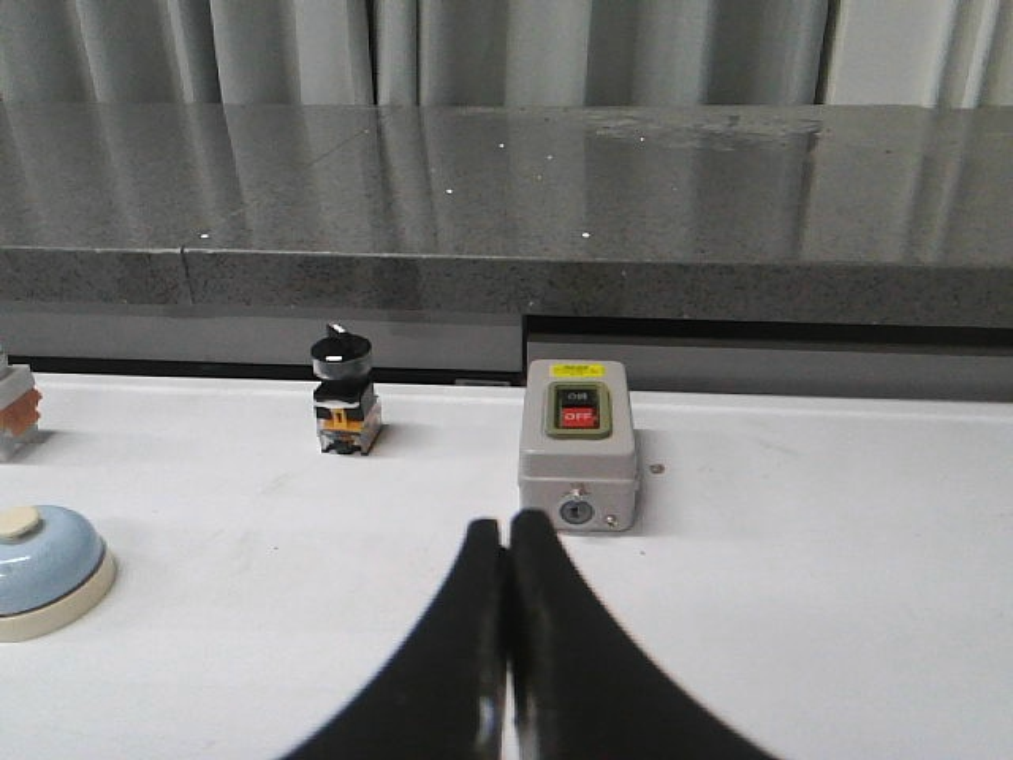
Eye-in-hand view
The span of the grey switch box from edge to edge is 0.056 m.
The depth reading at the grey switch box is 0.378 m.
